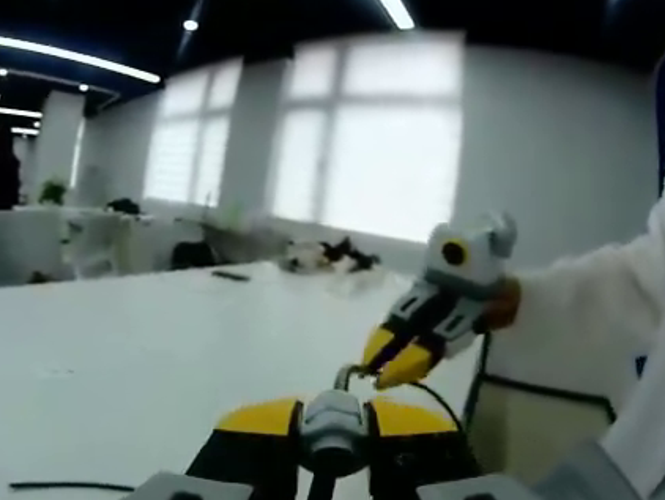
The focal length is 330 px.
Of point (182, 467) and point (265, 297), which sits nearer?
point (182, 467)

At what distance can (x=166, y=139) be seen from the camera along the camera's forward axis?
361.9cm

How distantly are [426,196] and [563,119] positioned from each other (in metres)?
1.214

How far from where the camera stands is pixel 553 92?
1817 millimetres

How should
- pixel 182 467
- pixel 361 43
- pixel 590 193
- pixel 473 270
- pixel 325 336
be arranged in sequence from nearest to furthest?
pixel 473 270
pixel 182 467
pixel 325 336
pixel 590 193
pixel 361 43

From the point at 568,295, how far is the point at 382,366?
0.227 m

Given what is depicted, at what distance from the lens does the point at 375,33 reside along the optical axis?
2402 millimetres

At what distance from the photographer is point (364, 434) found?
8.8cm

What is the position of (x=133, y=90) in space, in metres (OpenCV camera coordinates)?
(-3.052, -2.444, 4.024)

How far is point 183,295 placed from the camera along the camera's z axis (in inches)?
40.21

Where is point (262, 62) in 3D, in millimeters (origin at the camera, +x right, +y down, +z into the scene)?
(-706, -1894, 2937)

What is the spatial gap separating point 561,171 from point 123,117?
551.2cm

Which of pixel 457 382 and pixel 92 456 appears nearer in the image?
pixel 92 456

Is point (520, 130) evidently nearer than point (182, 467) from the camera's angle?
No

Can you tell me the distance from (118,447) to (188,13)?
3698 millimetres

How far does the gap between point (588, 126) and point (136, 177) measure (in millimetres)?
5010

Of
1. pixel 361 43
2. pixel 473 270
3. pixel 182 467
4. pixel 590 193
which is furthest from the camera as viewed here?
pixel 361 43

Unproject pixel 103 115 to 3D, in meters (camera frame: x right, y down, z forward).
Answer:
(-4.029, -2.360, 4.504)

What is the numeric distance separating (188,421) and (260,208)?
2693 millimetres

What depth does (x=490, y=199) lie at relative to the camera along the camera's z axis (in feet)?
6.976

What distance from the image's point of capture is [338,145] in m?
2.633

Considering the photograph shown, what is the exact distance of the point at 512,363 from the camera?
2067 mm

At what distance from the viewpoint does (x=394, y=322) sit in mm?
290
